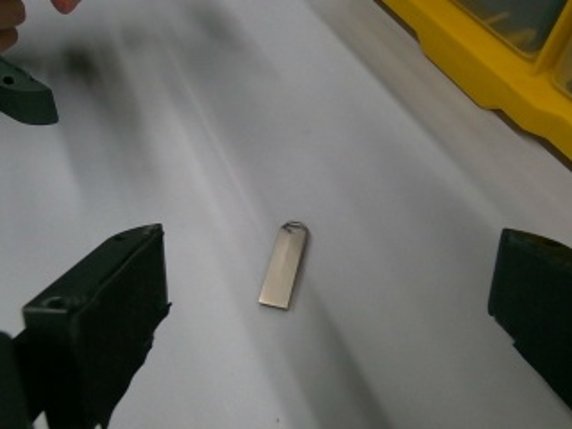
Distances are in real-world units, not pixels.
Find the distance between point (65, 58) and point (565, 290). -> 30.1 centimeters.
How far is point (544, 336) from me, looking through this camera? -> 7.7 centimeters.
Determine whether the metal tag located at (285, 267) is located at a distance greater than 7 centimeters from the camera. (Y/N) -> Y.
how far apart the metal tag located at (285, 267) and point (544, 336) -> 10.4 centimeters.
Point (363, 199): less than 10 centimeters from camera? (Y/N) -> N.
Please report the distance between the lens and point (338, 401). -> 14.2 centimeters.
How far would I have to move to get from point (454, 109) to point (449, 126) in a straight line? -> 1.1 centimeters.
